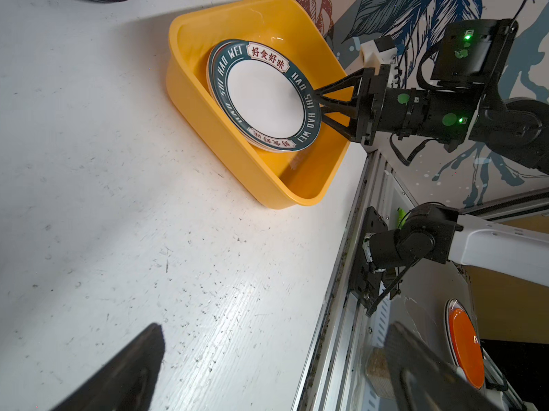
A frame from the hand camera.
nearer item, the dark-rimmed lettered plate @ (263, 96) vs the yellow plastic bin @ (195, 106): The yellow plastic bin
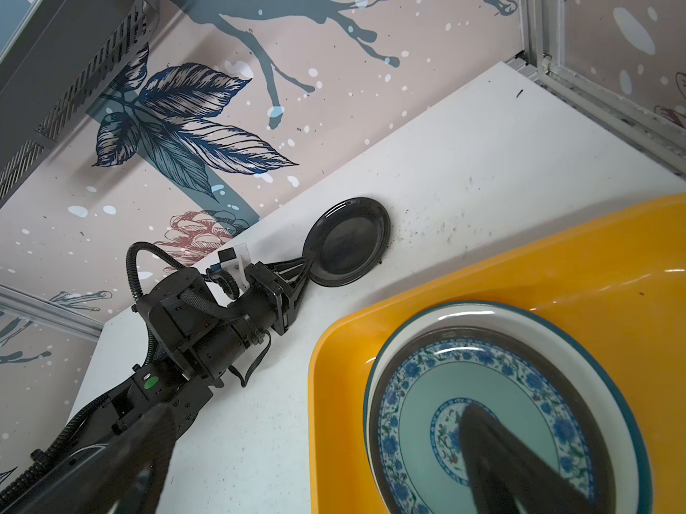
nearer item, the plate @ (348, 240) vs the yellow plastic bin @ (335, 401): The yellow plastic bin
